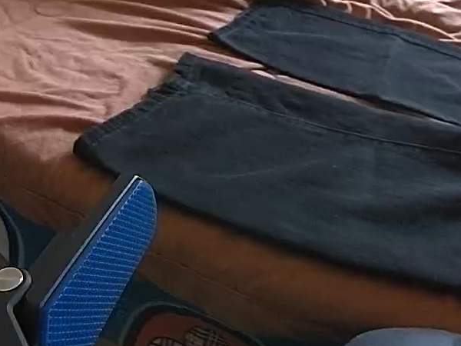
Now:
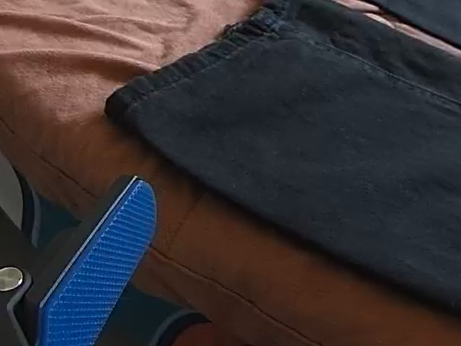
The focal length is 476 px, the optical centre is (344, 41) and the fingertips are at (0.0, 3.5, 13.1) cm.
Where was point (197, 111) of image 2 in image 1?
[136, 145]
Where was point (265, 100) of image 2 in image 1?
[181, 136]
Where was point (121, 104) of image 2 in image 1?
[84, 145]
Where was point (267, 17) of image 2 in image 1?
[177, 80]
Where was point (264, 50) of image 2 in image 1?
[177, 103]
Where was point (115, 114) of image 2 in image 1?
[81, 152]
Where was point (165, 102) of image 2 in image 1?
[113, 141]
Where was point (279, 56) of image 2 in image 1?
[188, 106]
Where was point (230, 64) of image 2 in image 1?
[154, 114]
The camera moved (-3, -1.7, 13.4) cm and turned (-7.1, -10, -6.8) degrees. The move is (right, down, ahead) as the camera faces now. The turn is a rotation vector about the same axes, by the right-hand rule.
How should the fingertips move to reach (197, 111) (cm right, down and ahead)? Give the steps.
In image 1: (136, 145)
Lens distortion: too large to triangulate
Depth ~ 27.1 cm
Right of the camera ~ -8.7 cm
Down from the camera ~ 4.1 cm
From the fingertips = (right, down, depth) - fingertips = (-8.7, 4.1, 27.1) - (0.0, 3.5, 13.1) = (-8.7, 0.6, 14.0) cm
Is that point where the fingertips would close? no
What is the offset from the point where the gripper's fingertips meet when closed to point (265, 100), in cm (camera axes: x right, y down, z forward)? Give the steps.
In image 1: (181, 136)
Lens distortion: too large to triangulate
Depth ~ 29.9 cm
Right of the camera = (x - centre x) * depth / focal length = (265 - 344) * 29.9 / 476 = -5.0 cm
Down from the camera = (y - centre y) * depth / focal length = (100 - 41) * 29.9 / 476 = 3.7 cm
From the fingertips = (right, down, depth) - fingertips = (-5.0, 3.7, 29.9) - (0.0, 3.5, 13.1) = (-5.0, 0.2, 16.8) cm
Is that point where the fingertips would close? no
